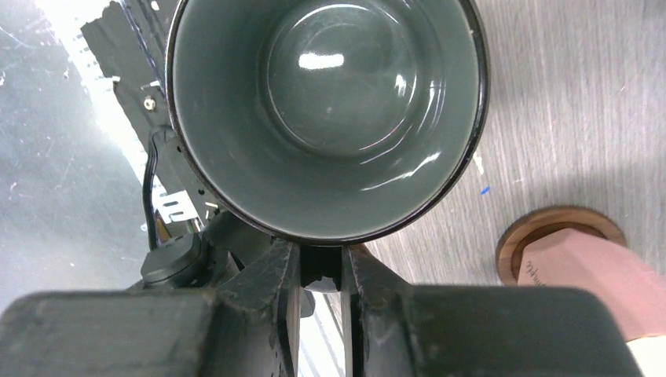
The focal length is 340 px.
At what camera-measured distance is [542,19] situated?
0.206 meters

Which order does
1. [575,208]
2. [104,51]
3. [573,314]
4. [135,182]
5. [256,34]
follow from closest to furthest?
[573,314] < [256,34] < [575,208] < [104,51] < [135,182]

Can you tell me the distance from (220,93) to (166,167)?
0.209m

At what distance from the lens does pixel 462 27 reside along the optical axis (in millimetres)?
91

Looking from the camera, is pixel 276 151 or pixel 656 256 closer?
pixel 276 151

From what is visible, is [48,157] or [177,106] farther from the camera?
[48,157]

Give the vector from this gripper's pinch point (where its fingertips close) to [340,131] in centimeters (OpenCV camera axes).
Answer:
(0.8, -4.2, -1.5)

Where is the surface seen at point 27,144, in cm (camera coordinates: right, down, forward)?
(-28.5, -4.5, 31.8)

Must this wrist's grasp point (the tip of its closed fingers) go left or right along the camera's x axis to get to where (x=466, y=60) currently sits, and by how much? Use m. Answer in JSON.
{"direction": "right", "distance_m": 0.042}

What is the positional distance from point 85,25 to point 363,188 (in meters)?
0.274

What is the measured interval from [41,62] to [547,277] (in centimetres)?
41.4

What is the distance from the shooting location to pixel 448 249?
0.283 m

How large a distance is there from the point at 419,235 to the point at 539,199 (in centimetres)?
9.2

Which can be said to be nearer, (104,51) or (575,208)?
(575,208)

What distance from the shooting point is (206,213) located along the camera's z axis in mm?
300

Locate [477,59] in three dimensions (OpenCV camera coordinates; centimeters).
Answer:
(4.0, -3.6, 9.0)

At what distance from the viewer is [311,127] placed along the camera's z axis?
13.5 centimetres

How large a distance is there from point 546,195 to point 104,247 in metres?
0.416

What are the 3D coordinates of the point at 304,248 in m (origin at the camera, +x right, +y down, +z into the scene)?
(-0.009, 0.019, 0.119)

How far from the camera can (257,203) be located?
0.113 metres

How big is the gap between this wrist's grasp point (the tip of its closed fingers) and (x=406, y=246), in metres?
0.159

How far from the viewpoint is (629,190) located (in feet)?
0.776

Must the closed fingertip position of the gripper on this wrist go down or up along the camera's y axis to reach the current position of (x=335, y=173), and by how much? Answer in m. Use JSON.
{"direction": "up", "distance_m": 0.025}

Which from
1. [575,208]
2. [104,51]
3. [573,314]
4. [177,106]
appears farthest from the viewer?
[104,51]

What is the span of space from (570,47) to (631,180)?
10.4cm

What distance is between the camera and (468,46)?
92 millimetres

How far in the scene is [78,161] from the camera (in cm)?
31.5
